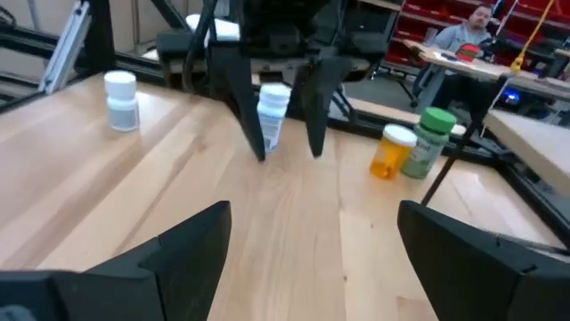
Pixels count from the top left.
[request] Please say if the white cap seen at column 119, row 79 is on the left or right of the tool.
[reply] Left
[request] Please say if the white bottle seen at column 121, row 101 is on the left or right of the tool.
[reply] Left
[request] How far does the white cap seen at column 119, row 79 lie from the point of view of this shot? Report lengths in cm.
[reply] Roughly 33.5 cm
[request] By how much should the gripper move forward to bring its tips level with the white bottle seen at column 121, row 101? Report lengths in cm.
[reply] Roughly 25.3 cm
